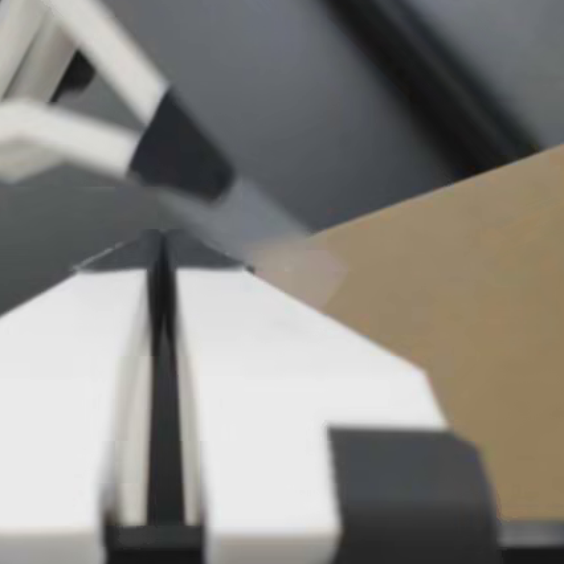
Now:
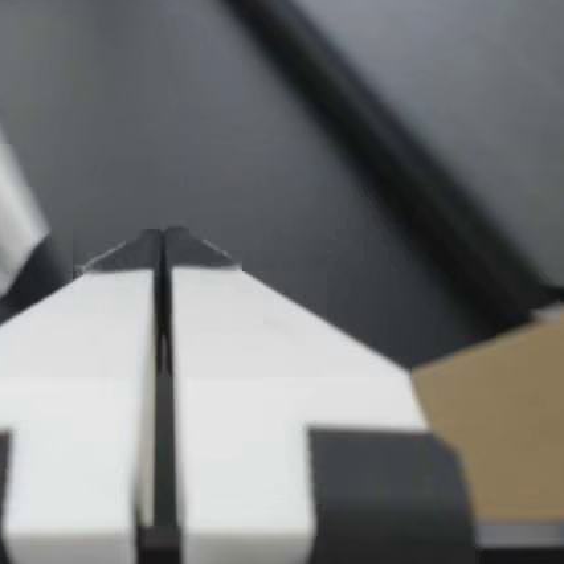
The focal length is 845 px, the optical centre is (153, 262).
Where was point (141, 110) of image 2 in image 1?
[151, 11]
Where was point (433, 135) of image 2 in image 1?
[440, 23]
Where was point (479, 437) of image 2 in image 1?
[473, 258]
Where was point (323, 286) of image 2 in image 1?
[332, 169]
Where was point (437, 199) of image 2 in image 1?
[444, 82]
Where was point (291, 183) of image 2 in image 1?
[300, 74]
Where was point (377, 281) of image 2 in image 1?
[386, 162]
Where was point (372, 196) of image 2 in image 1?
[380, 84]
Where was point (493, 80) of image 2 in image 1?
out of view
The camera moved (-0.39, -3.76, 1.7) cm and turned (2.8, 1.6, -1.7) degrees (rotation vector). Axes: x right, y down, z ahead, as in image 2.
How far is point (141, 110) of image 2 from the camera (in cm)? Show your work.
Match in image 1: (151, 11)
Lens distortion: small
Without the rotation = (151, 11) rotated by (-2.8, -1.6, 1.7) degrees = (134, 55)
Disparity in y = 55 - 110 = -55 px
Pixels from centre = 55 - 262 = -207 px
Depth = (focal length * move down - pixels from centre * move ahead) / disparity = (845 * (-3.76) - (-207) * 1.7) / (-55) = (-3177.2 - (-351.9)) / (-55) = -2825.3 / (-55) = 51.4 cm
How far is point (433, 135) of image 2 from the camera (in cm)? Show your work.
Match in image 1: (440, 23)
Lens distortion: small
Without the rotation = (440, 23) rotated by (-2.8, -1.6, 1.7) degrees = (417, 77)
Disparity in y = 77 - 135 = -58 px
Pixels from centre = 77 - 262 = -185 px
Depth = (focal length * move down - pixels from centre * move ahead) / disparity = (845 * (-3.76) - (-185) * 1.7) / (-58) = (-3177.2 - (-314.5)) / (-58) = -2862.7 / (-58) = 49.4 cm
